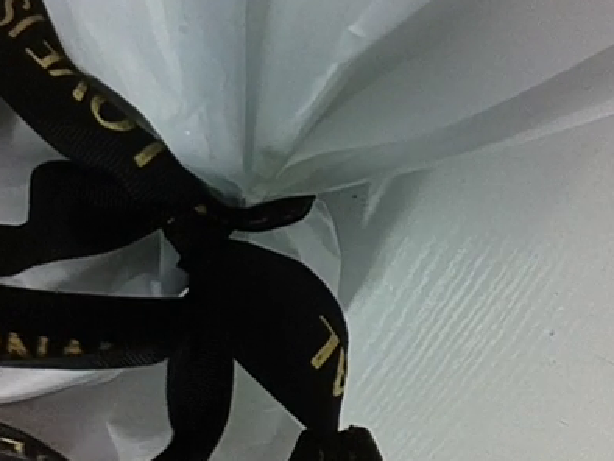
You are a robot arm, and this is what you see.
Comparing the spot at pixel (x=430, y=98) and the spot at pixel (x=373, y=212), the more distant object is the spot at pixel (x=373, y=212).
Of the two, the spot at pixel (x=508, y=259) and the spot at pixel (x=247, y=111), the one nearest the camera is the spot at pixel (x=247, y=111).
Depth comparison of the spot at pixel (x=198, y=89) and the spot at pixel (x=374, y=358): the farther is the spot at pixel (x=374, y=358).
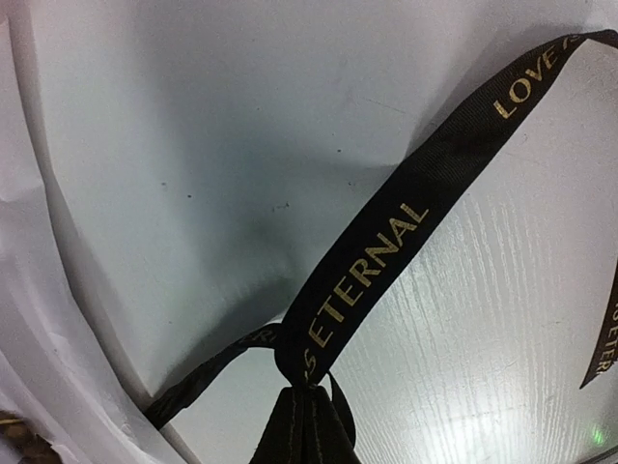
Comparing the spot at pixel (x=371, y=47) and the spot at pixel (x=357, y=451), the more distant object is the spot at pixel (x=357, y=451).
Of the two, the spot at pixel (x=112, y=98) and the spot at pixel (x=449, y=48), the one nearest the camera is the spot at pixel (x=449, y=48).
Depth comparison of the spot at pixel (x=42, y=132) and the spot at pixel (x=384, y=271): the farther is the spot at pixel (x=42, y=132).
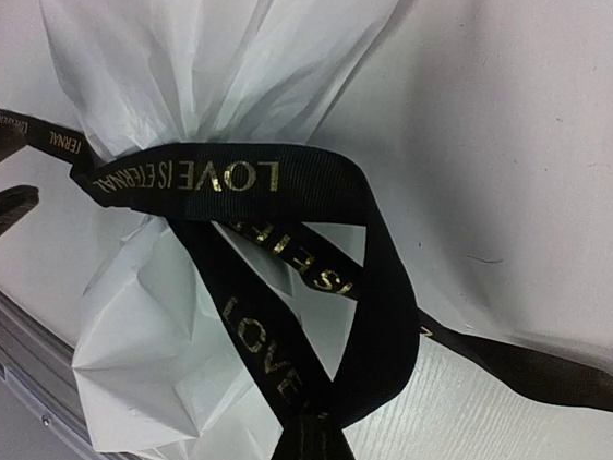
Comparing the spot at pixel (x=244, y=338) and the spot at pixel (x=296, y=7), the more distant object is the spot at pixel (x=296, y=7).
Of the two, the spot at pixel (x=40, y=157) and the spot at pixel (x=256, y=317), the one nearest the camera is the spot at pixel (x=256, y=317).
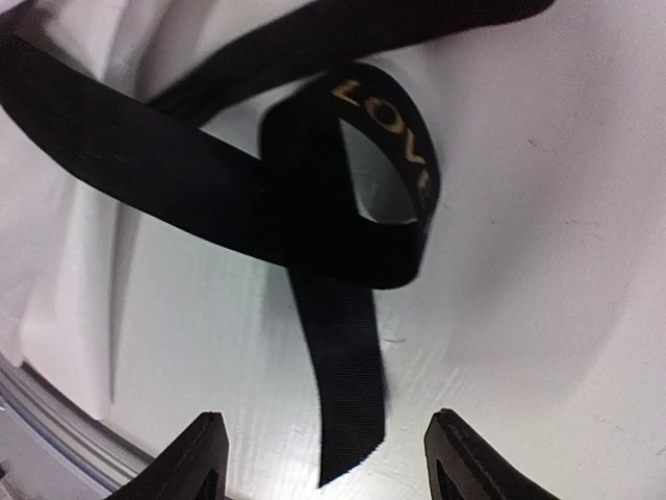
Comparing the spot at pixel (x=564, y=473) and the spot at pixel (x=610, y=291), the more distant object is the spot at pixel (x=564, y=473).
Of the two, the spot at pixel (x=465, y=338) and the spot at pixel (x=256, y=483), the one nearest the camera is the spot at pixel (x=465, y=338).
